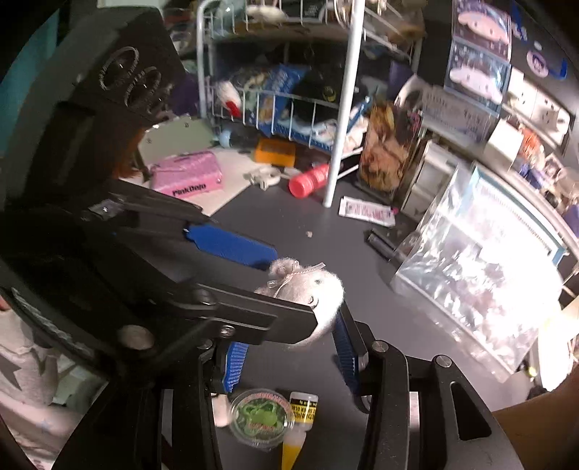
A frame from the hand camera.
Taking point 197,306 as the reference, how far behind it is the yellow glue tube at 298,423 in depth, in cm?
The depth gap between point 197,306 and the farther yellow glue tube at 298,423 is 6.3 centimeters.
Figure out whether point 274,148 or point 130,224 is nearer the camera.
Between point 130,224 and point 274,148, the lens is nearest to point 130,224.
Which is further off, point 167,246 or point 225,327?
Comparing point 225,327 and point 167,246, the more distant object is point 167,246.
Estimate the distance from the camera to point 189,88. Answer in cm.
Point 189,88 lies at roughly 41.5 centimeters from the camera.
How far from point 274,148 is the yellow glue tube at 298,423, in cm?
The Euclidean distance from the yellow glue tube at 298,423 to point 274,148 measures 39.8 centimeters.
